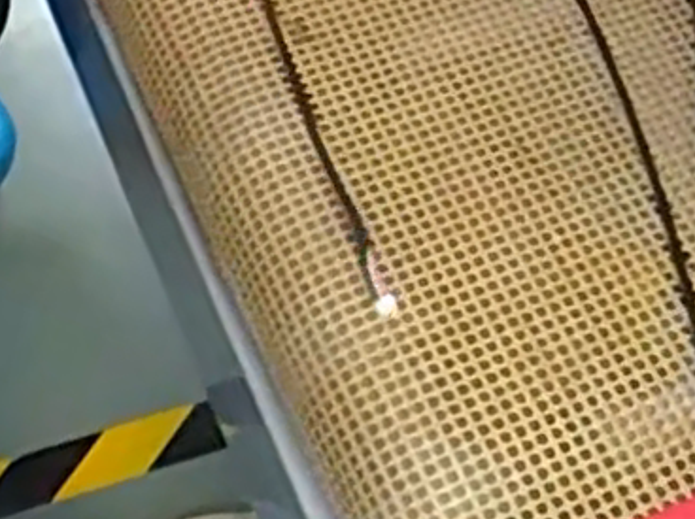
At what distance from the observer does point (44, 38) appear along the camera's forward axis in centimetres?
109.4

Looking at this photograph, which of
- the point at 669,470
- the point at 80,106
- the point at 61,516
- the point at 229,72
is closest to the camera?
the point at 669,470

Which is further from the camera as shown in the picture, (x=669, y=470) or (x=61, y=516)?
(x=61, y=516)

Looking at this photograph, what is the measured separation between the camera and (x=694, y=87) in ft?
1.581

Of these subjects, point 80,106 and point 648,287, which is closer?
point 648,287

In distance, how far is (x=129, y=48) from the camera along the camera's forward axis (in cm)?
49.1

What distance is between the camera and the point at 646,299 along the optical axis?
0.438 m

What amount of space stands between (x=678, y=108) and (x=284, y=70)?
14.9 cm

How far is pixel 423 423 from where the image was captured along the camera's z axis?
40.7cm

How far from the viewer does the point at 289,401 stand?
433 millimetres

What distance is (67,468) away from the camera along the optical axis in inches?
38.64

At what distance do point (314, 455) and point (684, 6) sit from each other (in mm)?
231

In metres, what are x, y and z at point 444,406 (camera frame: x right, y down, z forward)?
(0.031, 0.047, 0.411)

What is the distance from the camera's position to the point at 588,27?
48.8cm

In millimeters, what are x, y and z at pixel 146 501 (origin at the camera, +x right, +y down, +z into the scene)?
(-149, 179, 951)

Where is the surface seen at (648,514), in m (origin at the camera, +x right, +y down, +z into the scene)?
(0.094, 0.079, 0.400)

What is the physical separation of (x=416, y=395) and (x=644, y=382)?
77 millimetres

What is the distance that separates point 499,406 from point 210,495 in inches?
22.31

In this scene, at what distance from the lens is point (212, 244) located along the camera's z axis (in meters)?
0.464

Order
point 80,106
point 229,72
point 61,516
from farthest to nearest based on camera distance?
point 80,106
point 61,516
point 229,72

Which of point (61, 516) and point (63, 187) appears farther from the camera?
point (63, 187)

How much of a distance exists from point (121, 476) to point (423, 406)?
0.610 metres

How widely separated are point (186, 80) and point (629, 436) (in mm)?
205
